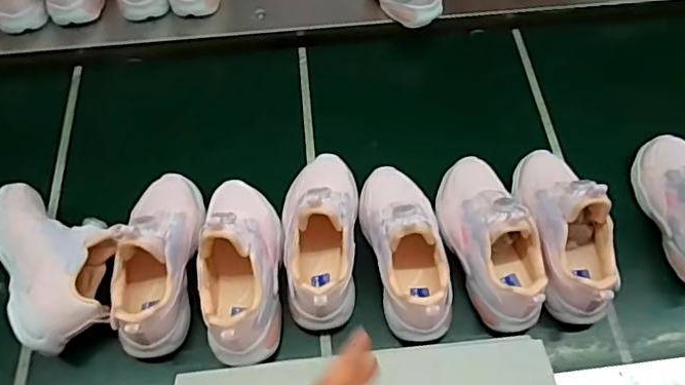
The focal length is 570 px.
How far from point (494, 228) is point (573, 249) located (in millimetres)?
127

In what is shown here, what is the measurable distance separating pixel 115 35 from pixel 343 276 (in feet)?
1.689

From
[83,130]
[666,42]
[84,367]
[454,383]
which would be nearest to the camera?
[454,383]

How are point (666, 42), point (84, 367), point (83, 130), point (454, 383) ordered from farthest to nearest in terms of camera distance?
point (666, 42)
point (83, 130)
point (84, 367)
point (454, 383)

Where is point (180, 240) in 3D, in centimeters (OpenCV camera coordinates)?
(-17.0, 5.0, 61.2)

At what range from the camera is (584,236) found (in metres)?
0.629

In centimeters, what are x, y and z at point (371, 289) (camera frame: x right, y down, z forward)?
(3.3, 10.6, 63.9)

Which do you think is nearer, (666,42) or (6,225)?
(6,225)

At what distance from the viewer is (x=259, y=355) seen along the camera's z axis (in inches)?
23.20

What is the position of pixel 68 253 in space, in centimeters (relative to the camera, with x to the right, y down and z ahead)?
(-27.7, 6.1, 59.5)

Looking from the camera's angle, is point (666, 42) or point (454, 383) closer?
point (454, 383)

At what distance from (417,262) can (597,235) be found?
0.658 ft

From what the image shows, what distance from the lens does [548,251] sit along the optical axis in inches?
23.67

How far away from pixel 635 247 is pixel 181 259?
54.9cm

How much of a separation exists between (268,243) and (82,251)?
189 mm

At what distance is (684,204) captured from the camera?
623 mm

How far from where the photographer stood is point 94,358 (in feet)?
2.045

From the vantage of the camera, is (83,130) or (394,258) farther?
(83,130)

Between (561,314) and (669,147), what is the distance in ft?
0.839

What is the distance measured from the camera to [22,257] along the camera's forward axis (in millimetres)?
592

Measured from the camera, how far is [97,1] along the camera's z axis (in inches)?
31.45

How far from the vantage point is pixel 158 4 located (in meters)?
0.799

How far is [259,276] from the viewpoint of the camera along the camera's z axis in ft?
1.900
